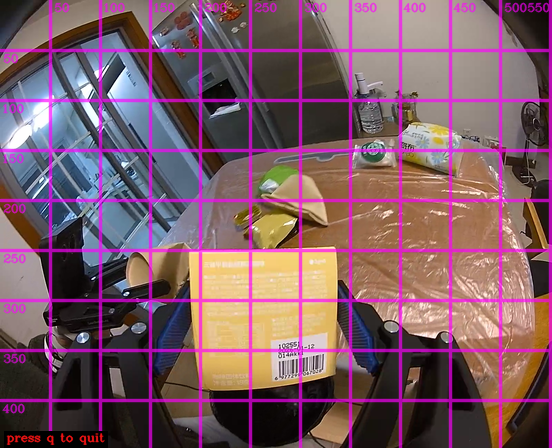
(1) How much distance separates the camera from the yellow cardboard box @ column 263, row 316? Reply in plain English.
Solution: About 9.3 centimetres from the camera.
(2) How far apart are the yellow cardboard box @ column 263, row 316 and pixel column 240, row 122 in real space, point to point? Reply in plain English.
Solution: They're about 121.4 centimetres apart.
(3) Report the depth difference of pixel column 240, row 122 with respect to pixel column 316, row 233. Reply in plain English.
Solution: Around 79.9 centimetres deeper.
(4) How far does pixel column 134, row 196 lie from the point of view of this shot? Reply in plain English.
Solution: Roughly 101.0 centimetres from the viewpoint.
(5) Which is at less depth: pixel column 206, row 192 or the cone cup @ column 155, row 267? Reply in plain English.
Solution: It looks like the cone cup @ column 155, row 267 is nearer.
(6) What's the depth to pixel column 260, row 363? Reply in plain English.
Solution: It's about 8.9 centimetres away.
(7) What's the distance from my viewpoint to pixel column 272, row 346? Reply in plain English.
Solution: It's 9.1 centimetres away.
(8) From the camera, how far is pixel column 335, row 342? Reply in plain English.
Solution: Somewhere near 9.8 centimetres.
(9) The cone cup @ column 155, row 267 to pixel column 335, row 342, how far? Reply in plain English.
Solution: Looks like 19.3 centimetres.
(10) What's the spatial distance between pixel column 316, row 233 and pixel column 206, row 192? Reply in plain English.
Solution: Best guess: 36.7 centimetres.
